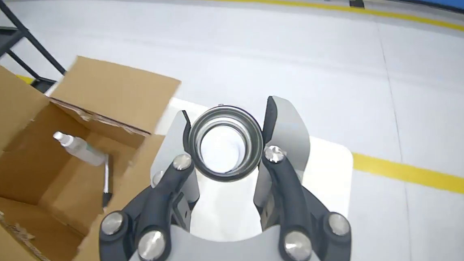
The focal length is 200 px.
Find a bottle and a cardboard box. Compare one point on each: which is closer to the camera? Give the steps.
Bottle: pixel (75, 145), depth: about 40.6 cm
Cardboard box: pixel (40, 197), depth: about 44.8 cm
Depths: 40.6 < 44.8
Closer to the camera: bottle
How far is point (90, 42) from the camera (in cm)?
190.6
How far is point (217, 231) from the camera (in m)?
0.391
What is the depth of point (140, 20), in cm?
206.6
